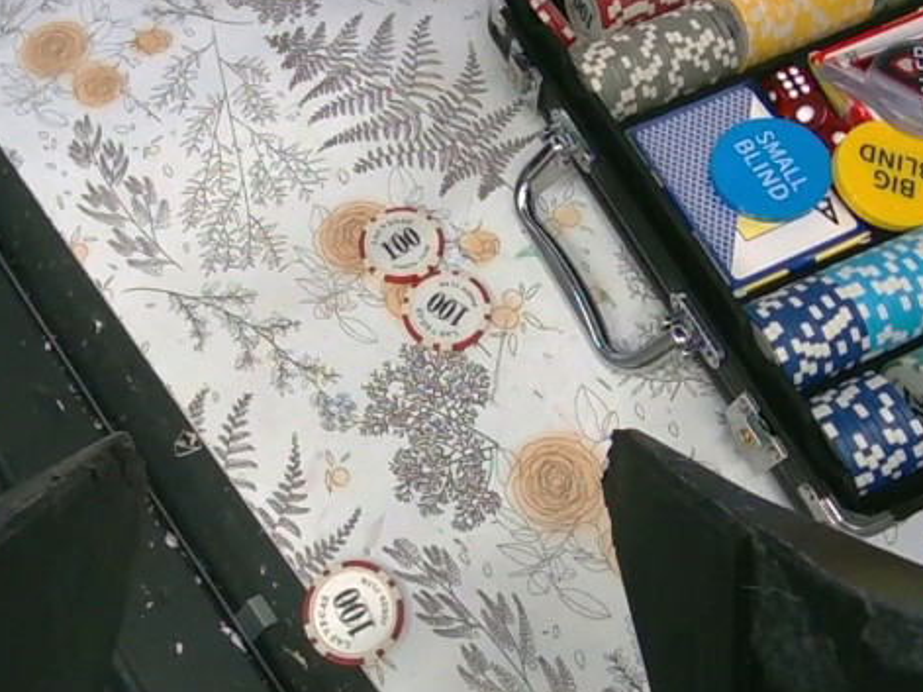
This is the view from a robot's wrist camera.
gripper opening for the blue button near (771, 157)	4.9 cm
range to the yellow button near (892, 173)	35.3 cm
3D distance between the blue button near (771, 157) and the yellow button near (892, 173)	4.8 cm
